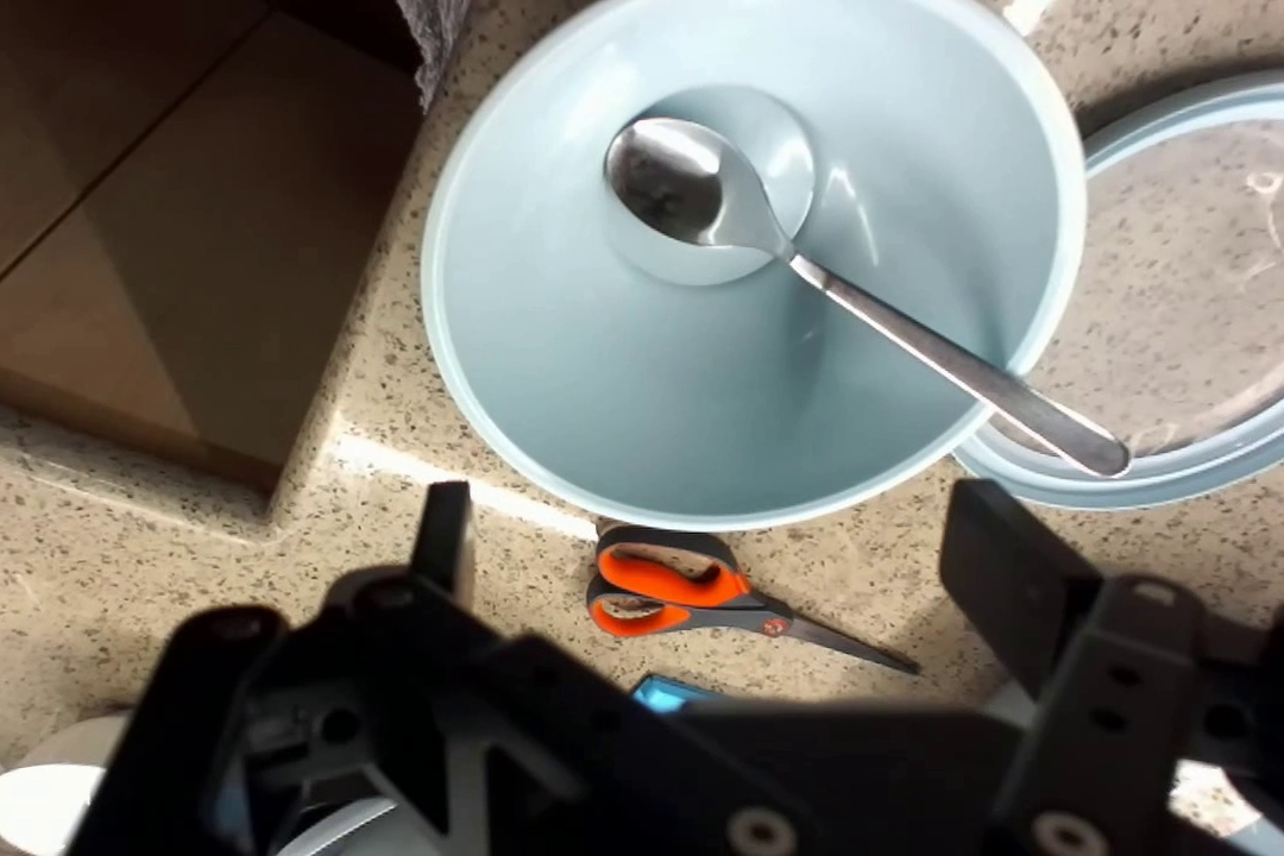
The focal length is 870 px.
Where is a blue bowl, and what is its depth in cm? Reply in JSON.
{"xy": [736, 381], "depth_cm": 34.8}
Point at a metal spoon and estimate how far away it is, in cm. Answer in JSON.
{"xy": [913, 338], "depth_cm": 27.9}
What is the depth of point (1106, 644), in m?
0.097
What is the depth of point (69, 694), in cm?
51.7
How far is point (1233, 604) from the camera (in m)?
0.449
